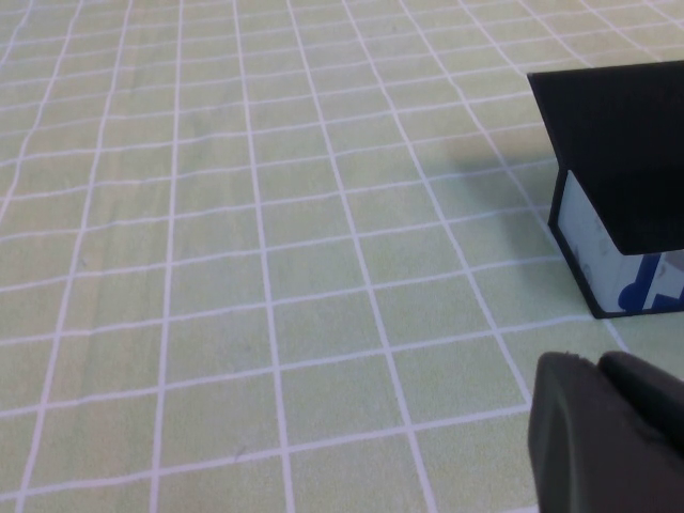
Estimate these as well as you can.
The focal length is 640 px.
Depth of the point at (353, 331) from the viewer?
It's roughly 28 cm from the lens.
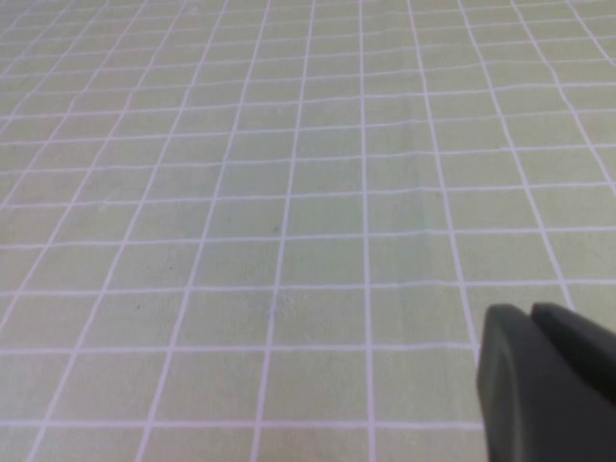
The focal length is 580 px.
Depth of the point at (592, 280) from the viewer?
It's roughly 30 cm from the lens.
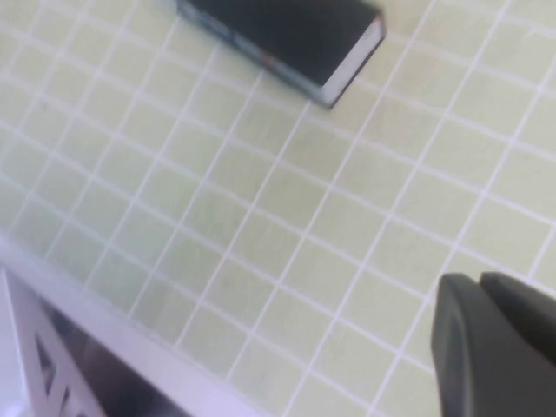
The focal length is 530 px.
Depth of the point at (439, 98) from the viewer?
It's roughly 38 cm from the lens.
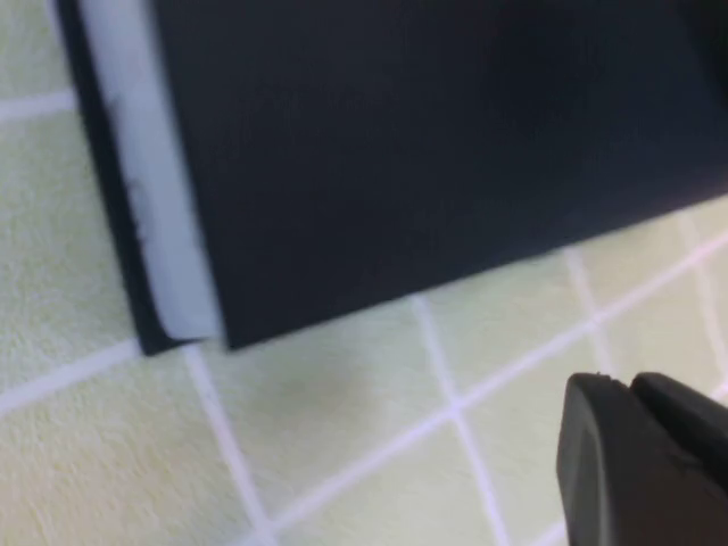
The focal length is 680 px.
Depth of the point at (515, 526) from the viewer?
It's roughly 15 cm from the lens.
